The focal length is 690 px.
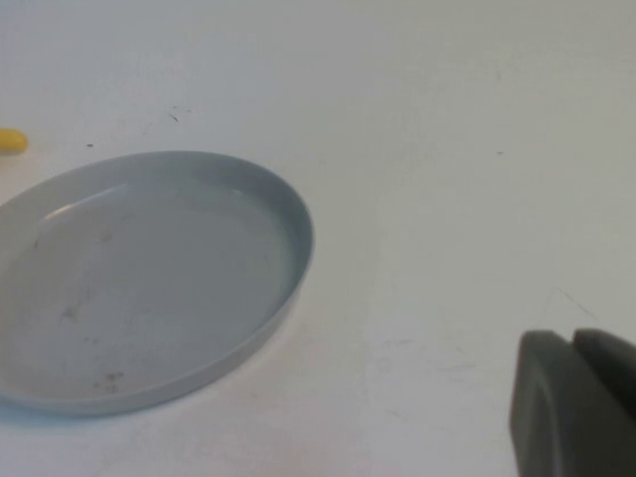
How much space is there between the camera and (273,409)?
0.950ft

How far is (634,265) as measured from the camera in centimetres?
34.0

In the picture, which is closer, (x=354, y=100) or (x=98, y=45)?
(x=354, y=100)

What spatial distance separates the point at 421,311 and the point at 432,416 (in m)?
0.060

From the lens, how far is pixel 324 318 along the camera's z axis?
328 millimetres

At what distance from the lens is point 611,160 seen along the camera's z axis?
16.06 inches

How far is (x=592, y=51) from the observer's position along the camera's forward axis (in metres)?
0.516

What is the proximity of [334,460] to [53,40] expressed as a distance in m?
0.502

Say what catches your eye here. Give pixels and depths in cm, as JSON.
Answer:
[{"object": "grey plate", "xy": [130, 276], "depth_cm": 36.0}]

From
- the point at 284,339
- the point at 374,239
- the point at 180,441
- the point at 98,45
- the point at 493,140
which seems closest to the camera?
the point at 180,441

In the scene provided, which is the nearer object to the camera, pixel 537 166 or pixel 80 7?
pixel 537 166

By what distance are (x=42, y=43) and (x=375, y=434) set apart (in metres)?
0.500

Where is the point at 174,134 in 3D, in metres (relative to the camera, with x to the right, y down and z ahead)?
(-0.099, -0.071, 0.475)

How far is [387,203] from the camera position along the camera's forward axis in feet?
1.296

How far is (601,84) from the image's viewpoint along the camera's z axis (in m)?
0.478

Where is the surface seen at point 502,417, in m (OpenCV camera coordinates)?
(0.074, 0.072, 0.278)

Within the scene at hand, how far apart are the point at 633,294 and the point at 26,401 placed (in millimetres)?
275

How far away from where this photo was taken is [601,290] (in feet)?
1.078
